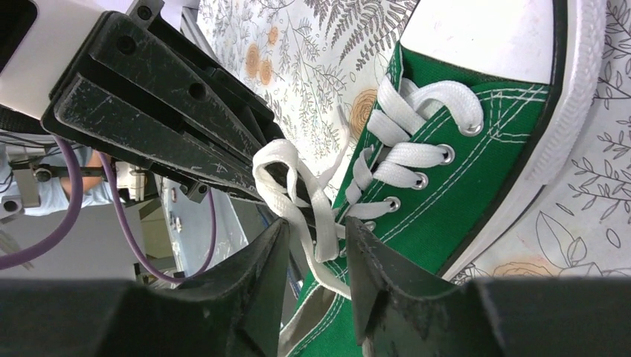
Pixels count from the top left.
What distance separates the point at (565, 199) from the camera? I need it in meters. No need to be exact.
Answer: 0.14
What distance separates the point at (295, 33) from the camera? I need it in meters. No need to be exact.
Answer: 0.30
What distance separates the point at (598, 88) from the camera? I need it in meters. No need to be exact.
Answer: 0.13
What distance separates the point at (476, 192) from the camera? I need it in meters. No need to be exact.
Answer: 0.14
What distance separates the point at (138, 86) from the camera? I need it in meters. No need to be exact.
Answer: 0.14
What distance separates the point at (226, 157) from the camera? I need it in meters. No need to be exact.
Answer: 0.15
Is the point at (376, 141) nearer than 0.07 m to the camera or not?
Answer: No
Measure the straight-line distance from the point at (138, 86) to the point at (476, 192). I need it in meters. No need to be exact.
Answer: 0.16
